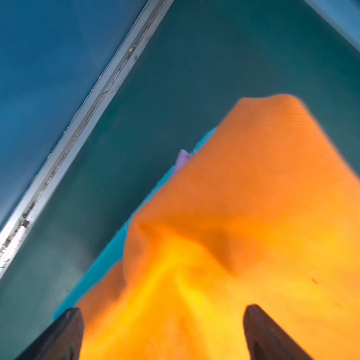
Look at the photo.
What's the horizontal offset of the frame rail located at column 53, row 174 from the tool tip in this view in cm?

13.8 centimeters to the left

Forward distance along the gripper's axis, fingertips to the frame rail located at column 53, row 174 in cm?

16.5 centimeters

